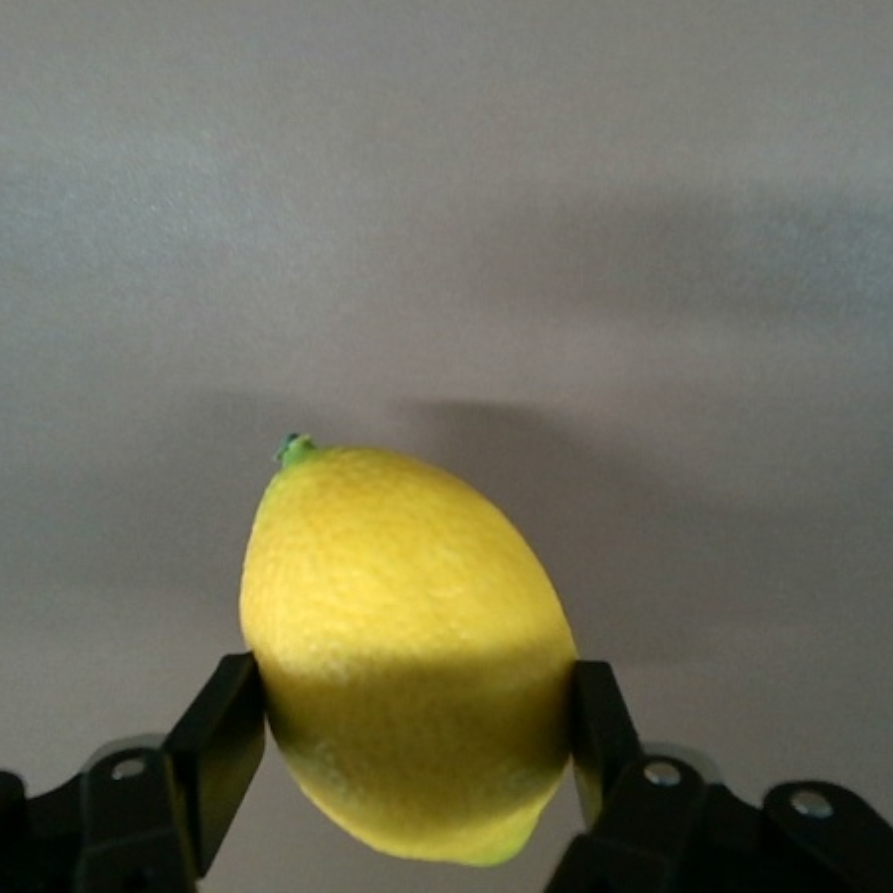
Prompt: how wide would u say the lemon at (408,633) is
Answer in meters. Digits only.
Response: 0.060

